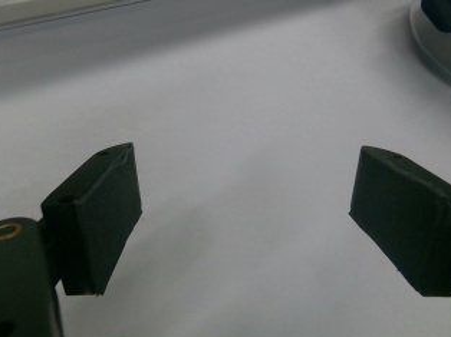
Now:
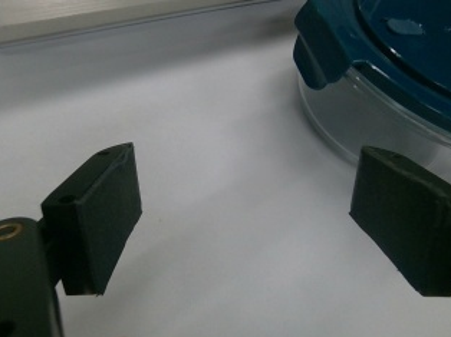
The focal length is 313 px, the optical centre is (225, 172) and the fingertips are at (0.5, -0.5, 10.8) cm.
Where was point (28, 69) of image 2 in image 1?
out of view
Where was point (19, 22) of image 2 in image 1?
out of view
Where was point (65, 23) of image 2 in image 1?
[36, 8]
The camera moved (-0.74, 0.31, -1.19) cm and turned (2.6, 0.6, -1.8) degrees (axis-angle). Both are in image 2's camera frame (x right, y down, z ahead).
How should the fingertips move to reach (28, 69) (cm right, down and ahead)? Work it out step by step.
Same point in image 1: out of view, so can't triangulate
Depth by eye ~ 17.5 cm
Right of the camera ~ -11.2 cm
Down from the camera ~ -5.8 cm
Offset = (right, down, depth) - fingertips = (-11.2, -5.8, 17.5) - (0.5, -0.5, 10.8) = (-11.7, -5.3, 6.7) cm
If I closed now, would that point be between the fingertips? no
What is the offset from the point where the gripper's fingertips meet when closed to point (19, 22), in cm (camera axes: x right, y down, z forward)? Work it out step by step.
Same point in image 1: out of view, so can't triangulate
Depth by eye ~ 17.5 cm
Right of the camera ~ -11.7 cm
Down from the camera ~ -8.5 cm
Offset = (right, down, depth) - fingertips = (-11.7, -8.5, 17.5) - (0.5, -0.5, 10.8) = (-12.2, -8.0, 6.7) cm
If I closed now, would that point be between the fingertips? no
